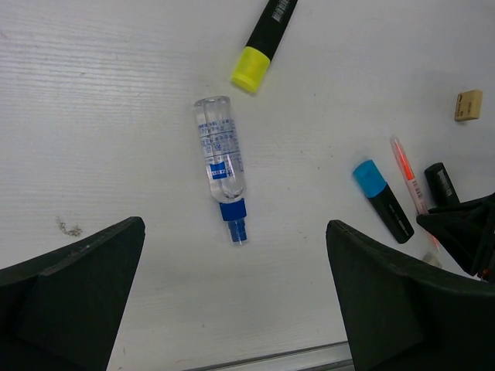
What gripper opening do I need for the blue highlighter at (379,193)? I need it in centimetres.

2.4 cm

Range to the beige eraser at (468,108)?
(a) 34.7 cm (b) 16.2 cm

(a)

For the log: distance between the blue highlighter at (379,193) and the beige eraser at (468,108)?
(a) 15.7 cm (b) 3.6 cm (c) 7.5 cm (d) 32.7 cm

(a)

